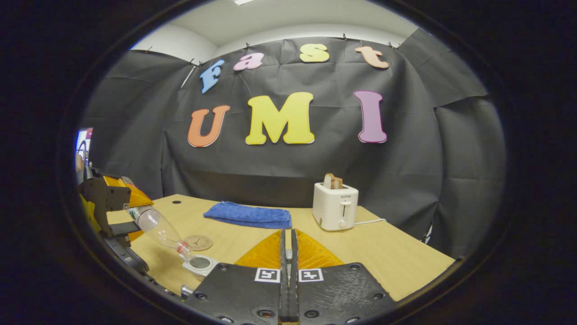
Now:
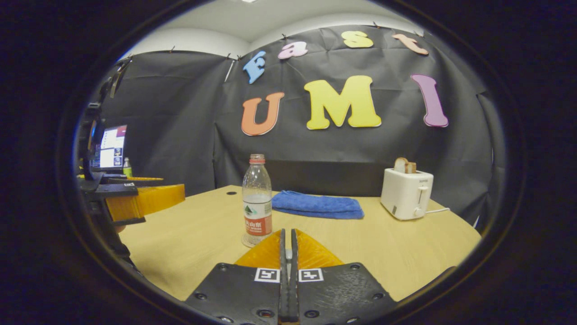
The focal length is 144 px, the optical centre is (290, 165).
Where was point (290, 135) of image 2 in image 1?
[230, 148]
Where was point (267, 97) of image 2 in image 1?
[214, 109]
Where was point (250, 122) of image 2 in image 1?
[195, 133]
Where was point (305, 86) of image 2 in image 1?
[249, 101]
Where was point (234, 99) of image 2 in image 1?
[185, 107]
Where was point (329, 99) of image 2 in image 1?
[269, 115]
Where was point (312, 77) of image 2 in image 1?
[257, 92]
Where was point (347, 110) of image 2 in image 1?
[284, 127]
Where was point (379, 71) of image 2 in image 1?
[324, 87]
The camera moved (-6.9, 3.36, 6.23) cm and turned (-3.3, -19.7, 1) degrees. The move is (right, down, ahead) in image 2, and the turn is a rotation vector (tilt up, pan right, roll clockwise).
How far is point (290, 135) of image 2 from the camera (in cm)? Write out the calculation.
In image 1: (230, 148)
Lens distortion: small
With the camera's turn undone = (230, 148) rotated by (3.3, 19.7, -1) degrees = (282, 142)
Disparity in x = 282 - 290 = -8 px, too small to triangulate
Depth by eye ~ 72.4 cm
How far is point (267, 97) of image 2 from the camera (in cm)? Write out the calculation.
In image 1: (214, 109)
Lens distortion: too large to triangulate
Depth by eye ~ 80.5 cm
